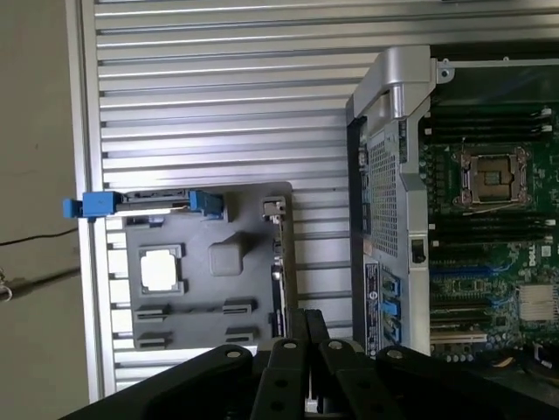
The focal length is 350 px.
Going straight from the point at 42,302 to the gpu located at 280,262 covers 128 cm.
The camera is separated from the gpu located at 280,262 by 37 cm.
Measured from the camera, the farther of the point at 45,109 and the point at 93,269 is the point at 45,109.
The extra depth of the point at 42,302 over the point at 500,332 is 83 cm.
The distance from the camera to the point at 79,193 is 45 cm.
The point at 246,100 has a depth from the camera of 45 cm.
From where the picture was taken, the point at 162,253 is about 43 cm away.
